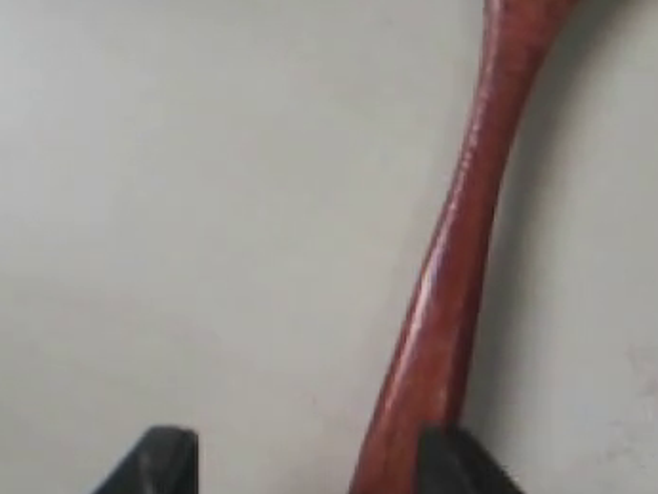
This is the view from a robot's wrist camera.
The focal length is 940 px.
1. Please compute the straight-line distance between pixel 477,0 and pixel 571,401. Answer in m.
0.069 meters
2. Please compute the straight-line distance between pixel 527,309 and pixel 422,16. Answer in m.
0.053 meters
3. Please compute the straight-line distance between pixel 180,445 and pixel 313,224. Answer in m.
0.055 meters
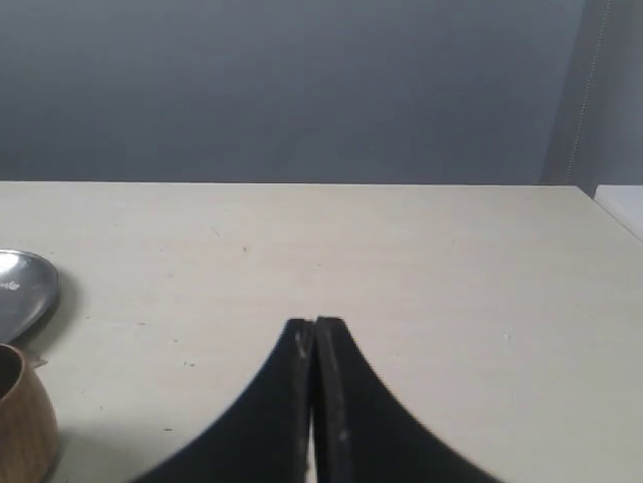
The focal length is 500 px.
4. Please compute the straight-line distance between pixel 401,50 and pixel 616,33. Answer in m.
0.359 meters
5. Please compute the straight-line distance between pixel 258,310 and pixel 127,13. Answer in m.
0.636 meters
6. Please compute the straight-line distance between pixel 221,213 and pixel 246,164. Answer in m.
0.356 meters
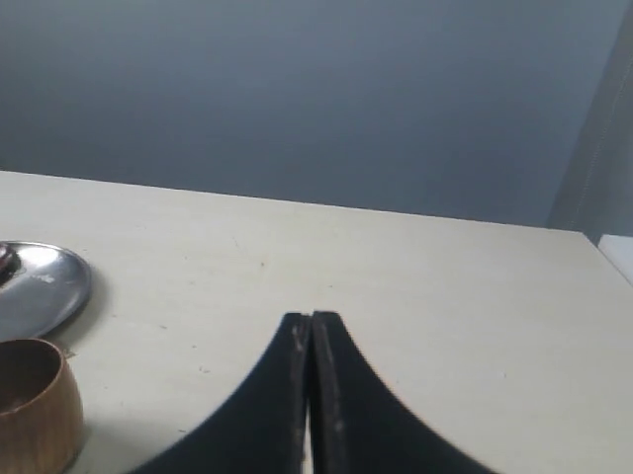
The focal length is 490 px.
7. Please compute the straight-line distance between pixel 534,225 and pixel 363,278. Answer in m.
0.582 meters
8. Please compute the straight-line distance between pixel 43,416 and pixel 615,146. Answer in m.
0.977 meters
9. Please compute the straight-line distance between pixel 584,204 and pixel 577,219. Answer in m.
0.032 meters
